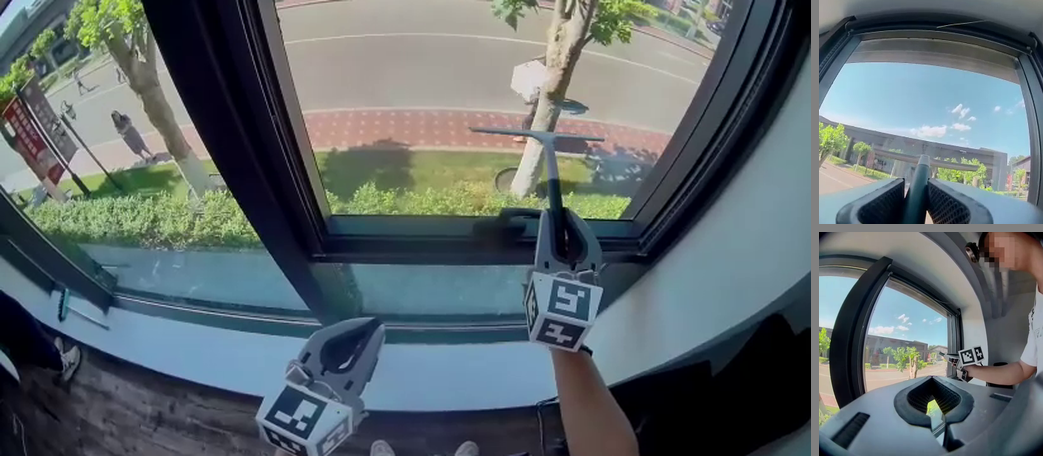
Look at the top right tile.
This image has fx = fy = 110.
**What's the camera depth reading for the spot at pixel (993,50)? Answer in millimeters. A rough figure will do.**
From the lens, the spot at pixel (993,50) is about 433 millimetres away.

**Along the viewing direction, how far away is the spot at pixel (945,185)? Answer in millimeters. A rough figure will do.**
From where the picture was taken, the spot at pixel (945,185) is about 83 millimetres away.

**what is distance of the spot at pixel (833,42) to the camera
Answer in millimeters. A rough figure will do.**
From where the picture was taken, the spot at pixel (833,42) is about 338 millimetres away.

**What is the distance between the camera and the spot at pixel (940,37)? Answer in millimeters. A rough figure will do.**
Seen from the camera, the spot at pixel (940,37) lies at a depth of 410 millimetres.

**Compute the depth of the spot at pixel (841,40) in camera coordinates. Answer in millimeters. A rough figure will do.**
The spot at pixel (841,40) has a depth from the camera of 357 millimetres.

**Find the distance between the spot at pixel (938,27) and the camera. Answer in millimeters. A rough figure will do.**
The photo places the spot at pixel (938,27) at a depth of 365 millimetres.

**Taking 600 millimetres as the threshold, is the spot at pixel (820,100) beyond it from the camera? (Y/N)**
N

